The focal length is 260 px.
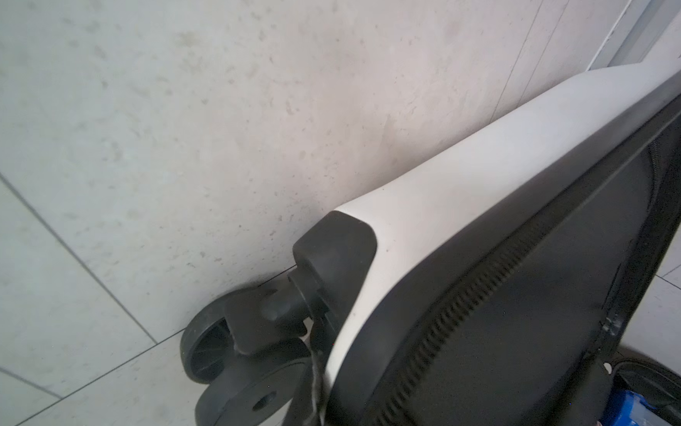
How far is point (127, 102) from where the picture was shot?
7.5 cm

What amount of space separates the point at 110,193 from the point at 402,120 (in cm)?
14.0

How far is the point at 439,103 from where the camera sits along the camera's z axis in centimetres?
17.0

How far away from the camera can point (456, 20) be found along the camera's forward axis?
0.142 meters

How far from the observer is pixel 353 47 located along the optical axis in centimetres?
11.2

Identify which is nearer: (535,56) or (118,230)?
(118,230)

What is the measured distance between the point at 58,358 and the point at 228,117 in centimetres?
11.2

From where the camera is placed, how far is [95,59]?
0.067m

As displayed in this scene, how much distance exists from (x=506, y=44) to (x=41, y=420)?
0.319 m

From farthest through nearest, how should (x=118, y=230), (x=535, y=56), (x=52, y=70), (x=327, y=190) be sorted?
(x=535, y=56)
(x=327, y=190)
(x=118, y=230)
(x=52, y=70)

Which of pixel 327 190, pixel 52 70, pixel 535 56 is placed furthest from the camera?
pixel 535 56

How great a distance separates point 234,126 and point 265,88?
0.058 ft

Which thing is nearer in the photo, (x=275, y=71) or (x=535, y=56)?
(x=275, y=71)

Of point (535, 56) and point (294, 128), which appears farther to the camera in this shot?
point (535, 56)

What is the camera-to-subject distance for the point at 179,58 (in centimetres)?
7.8

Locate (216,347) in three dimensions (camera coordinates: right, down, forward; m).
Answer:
(-0.064, 0.064, 0.130)

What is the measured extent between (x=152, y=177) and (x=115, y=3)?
1.80 inches

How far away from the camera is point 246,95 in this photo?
95mm

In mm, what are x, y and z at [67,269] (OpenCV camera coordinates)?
(-94, 18, 86)

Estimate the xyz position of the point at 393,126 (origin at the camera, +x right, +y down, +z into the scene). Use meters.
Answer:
(0.031, -0.047, 0.153)

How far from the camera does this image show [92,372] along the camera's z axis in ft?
0.366

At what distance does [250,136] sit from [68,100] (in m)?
0.050

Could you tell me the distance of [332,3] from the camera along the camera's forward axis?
0.098 meters
